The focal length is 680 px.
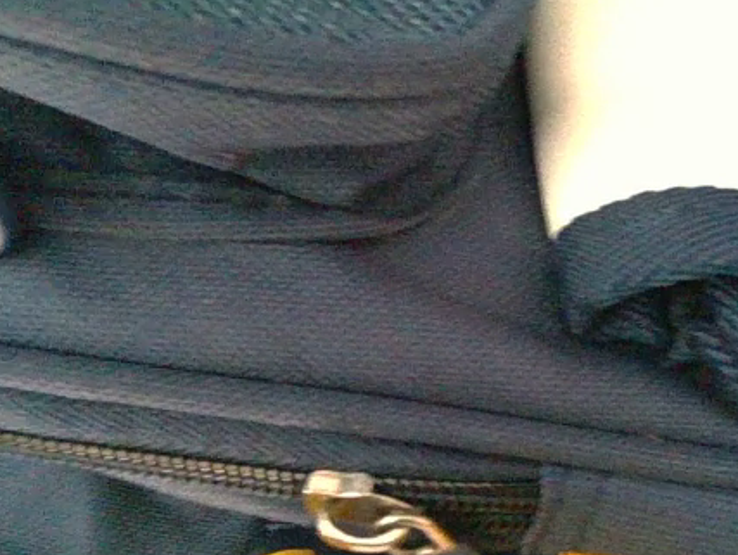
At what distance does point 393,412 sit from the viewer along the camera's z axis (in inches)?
3.50

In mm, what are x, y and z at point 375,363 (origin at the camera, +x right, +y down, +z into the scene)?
(1, 11, 88)

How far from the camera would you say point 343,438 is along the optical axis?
9.3cm

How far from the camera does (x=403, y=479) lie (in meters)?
0.093

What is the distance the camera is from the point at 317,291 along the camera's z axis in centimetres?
8.6

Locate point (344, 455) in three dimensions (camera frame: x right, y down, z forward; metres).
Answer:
(-0.003, 0.024, 0.092)

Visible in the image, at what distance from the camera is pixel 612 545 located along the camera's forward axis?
90 millimetres

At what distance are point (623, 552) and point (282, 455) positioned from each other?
0.164ft

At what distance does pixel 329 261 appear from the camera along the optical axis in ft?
0.282

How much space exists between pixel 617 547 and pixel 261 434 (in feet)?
0.171

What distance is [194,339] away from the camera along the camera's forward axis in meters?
0.088

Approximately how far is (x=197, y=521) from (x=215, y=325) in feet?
0.172

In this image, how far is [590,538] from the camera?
0.297ft

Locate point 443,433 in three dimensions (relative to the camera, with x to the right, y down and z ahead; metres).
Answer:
(0.010, 0.021, 0.089)

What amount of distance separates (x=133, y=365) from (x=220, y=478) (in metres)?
0.020

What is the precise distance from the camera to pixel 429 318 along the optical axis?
87 millimetres
